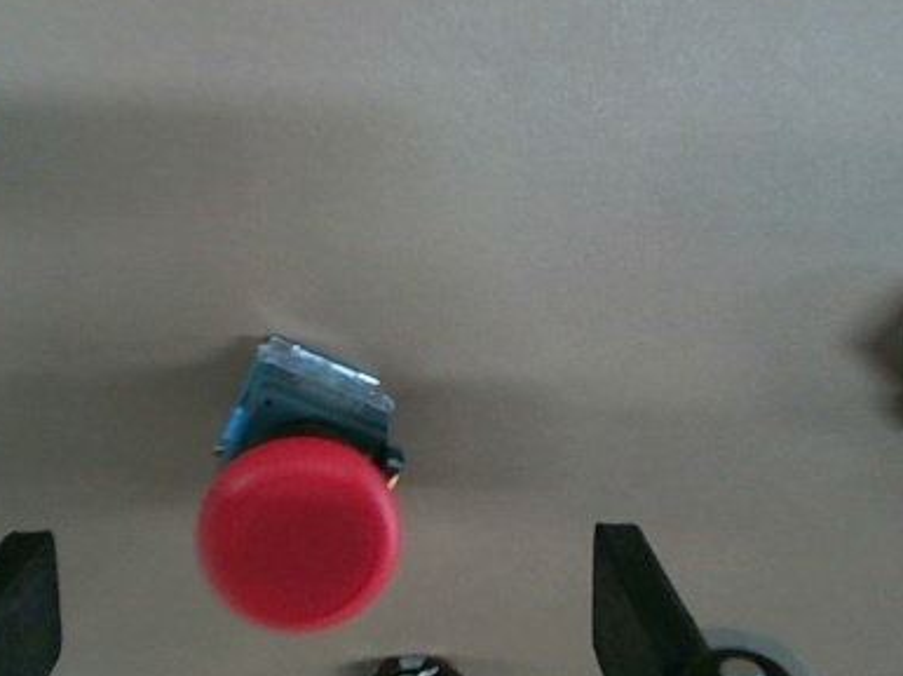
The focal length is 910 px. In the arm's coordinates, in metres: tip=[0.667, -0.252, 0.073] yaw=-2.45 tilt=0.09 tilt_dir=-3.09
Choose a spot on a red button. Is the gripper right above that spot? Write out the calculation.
Red button: pixel (301, 531)
Going straight down, the gripper lands at: (329, 524)
Error right in the image ≈ -0.005 m
Error up in the image ≈ -0.001 m
Image right, in the arm's axes = (cos(yaw), sin(yaw)) = (cos(-2.45), sin(-2.45)) = (-0.770, -0.638)
Image up, in the arm's axes = (-sin(yaw), cos(yaw)) = (0.638, -0.770)
Move = error right × image right + error up × image up = -0.005 × (-0.770, -0.638) + (-0.001) × (0.638, -0.770) = (0.003, 0.004) m
Goal = tip + move = (0.667, -0.252) + (0.003, 0.004) = (0.670, -0.248) m
Length of the move = √(0.003² + 0.004²) = 0.005 m
Lined up (within 0.02 m)? 0.005 < 0.02, so yes
